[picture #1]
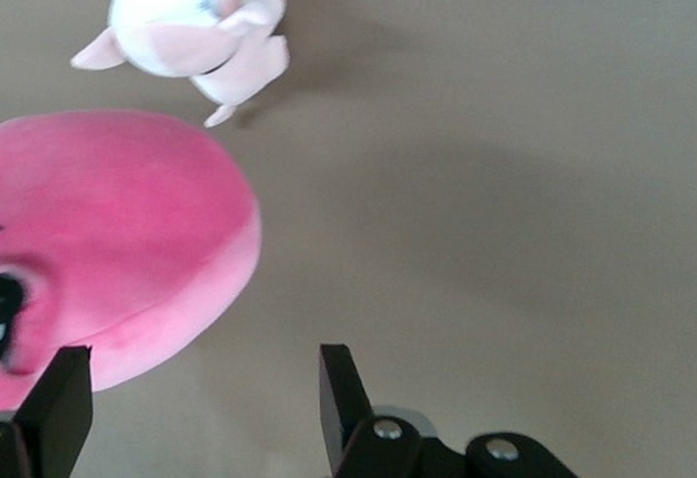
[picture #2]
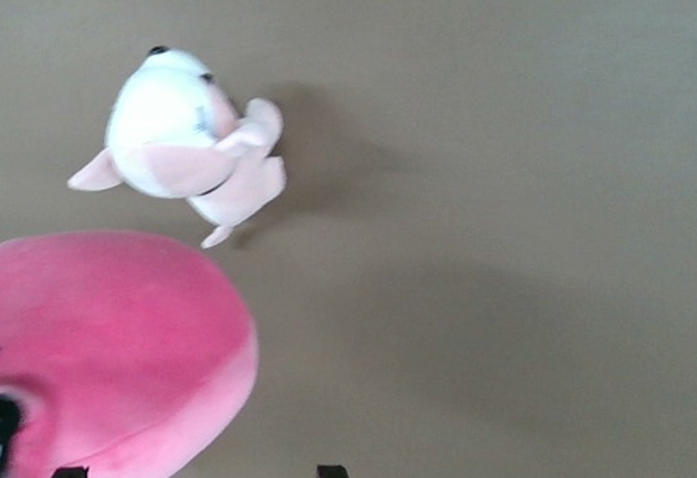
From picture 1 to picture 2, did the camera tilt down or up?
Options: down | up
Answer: up
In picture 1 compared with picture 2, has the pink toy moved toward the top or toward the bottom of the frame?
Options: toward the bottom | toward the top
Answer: toward the top
